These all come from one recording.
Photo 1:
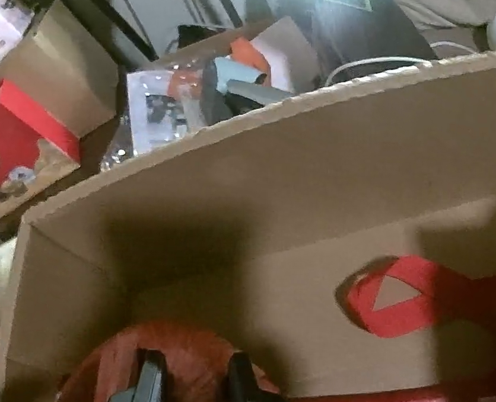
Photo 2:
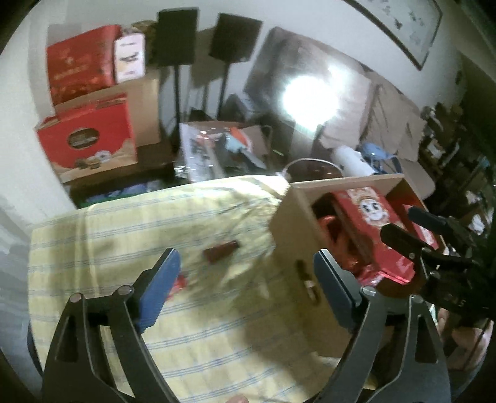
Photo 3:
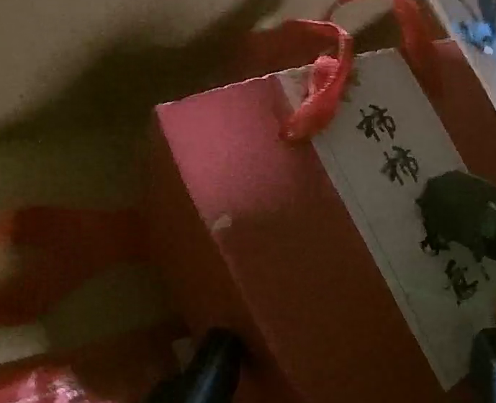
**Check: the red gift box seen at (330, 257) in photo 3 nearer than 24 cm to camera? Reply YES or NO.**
YES

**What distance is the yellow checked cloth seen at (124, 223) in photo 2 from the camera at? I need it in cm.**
27.8

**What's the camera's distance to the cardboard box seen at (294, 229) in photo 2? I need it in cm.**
24.3

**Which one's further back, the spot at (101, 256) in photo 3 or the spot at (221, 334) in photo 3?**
spot at (101, 256) in photo 3

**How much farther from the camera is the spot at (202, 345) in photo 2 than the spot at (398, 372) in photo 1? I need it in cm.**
2.8

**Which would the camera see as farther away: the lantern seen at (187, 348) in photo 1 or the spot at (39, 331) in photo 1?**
spot at (39, 331) in photo 1

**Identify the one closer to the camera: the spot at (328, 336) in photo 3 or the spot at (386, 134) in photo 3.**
spot at (328, 336) in photo 3

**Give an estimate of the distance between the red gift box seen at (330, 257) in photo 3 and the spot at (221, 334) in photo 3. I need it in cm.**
3.4

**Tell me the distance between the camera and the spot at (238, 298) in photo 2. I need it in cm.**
25.6

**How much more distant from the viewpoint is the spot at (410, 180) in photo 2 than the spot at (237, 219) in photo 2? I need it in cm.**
77.5

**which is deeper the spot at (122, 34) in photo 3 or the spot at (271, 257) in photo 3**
spot at (122, 34) in photo 3

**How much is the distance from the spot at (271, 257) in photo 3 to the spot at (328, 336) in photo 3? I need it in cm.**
2.3

